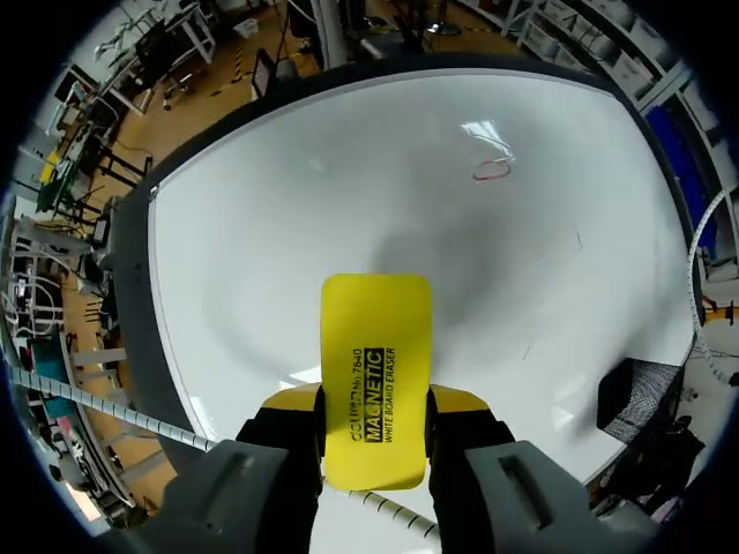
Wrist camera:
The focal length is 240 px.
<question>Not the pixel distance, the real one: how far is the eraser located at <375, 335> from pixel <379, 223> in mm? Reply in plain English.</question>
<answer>Somewhere around 115 mm.</answer>
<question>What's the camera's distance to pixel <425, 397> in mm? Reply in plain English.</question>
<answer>88 mm from the camera.</answer>
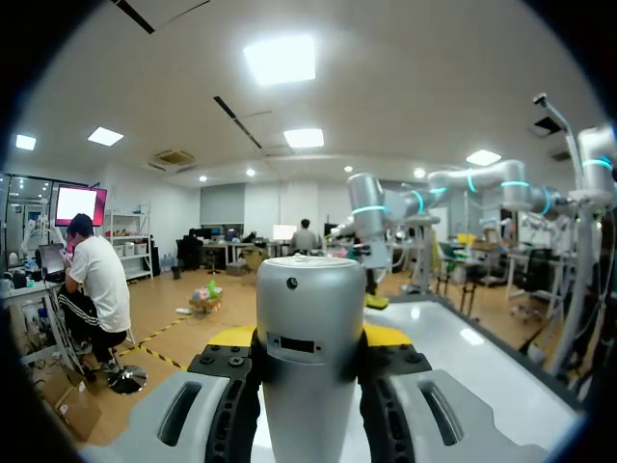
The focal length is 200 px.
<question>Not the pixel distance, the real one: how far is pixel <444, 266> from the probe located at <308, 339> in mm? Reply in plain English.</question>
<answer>Somewhere around 3727 mm.</answer>
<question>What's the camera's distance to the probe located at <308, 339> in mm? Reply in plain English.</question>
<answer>73 mm from the camera.</answer>
